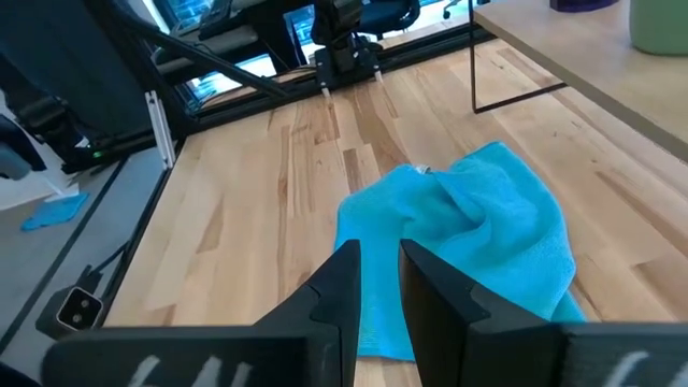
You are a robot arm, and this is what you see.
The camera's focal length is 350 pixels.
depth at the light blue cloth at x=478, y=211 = 31.9 centimetres
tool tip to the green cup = 27.4 centimetres
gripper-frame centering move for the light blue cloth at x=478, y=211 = right 10.7 centimetres, down 7.2 centimetres
